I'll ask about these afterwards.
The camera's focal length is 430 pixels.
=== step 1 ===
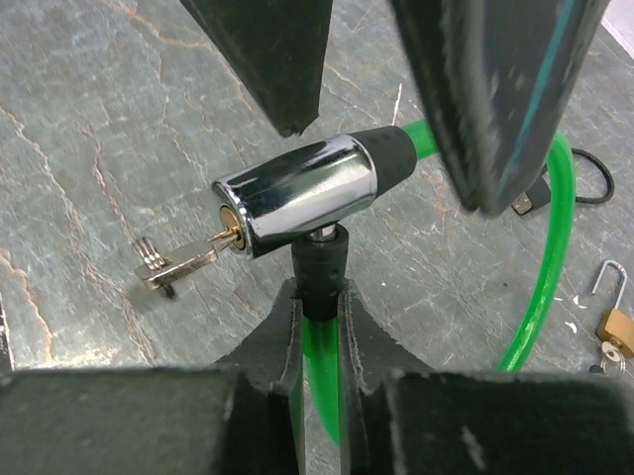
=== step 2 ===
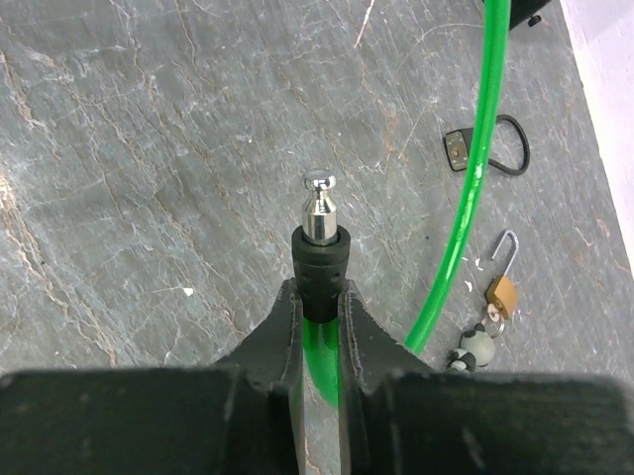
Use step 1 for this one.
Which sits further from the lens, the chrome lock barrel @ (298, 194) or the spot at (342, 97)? It's the spot at (342, 97).
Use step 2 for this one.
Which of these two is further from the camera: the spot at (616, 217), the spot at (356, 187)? The more distant is the spot at (616, 217).
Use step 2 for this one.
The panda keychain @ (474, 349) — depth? 12.6 inches.
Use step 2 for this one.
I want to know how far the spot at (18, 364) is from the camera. The spot at (18, 364) sits about 6.9 inches away.
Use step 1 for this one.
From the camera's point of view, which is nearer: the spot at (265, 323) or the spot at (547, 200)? The spot at (265, 323) is closer.
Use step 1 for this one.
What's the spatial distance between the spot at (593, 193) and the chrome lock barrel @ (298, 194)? Around 15.7 inches, point to point.
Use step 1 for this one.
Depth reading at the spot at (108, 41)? 13.2 inches, roughly.
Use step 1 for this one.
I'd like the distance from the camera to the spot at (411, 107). Roughly 15.3 inches from the viewpoint.
